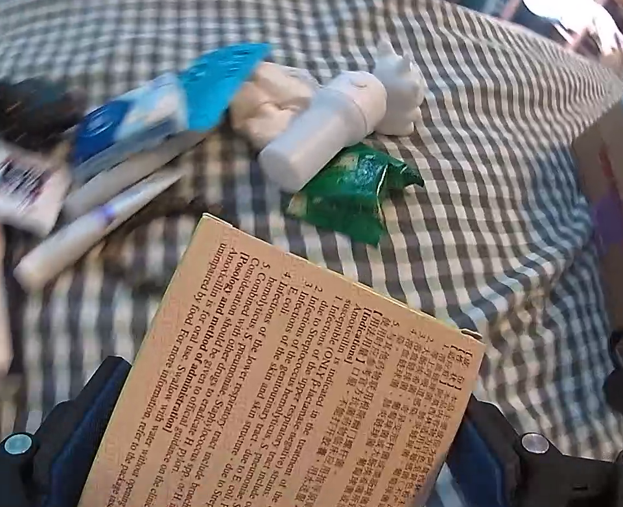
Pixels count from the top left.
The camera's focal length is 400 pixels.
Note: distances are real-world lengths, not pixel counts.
**Question:** Quick check: how far is the spot at <76, 193> from the spot at <211, 235>? Roughly is fine.
**Answer:** 8 in

**Question:** Who is nearer to the camera, the spot at <132, 38> or the spot at <211, 235>?
**Answer:** the spot at <211, 235>

**Question:** For this image, is the spot at <502, 430> less than 7 in away from the camera?
**Answer:** yes

**Question:** What's the straight distance from the spot at <502, 430> over to the spot at <446, 250>? Roughly is fine.
**Answer:** 8 in

**Question:** The spot at <446, 250> further away than the spot at <265, 319>?
**Answer:** yes

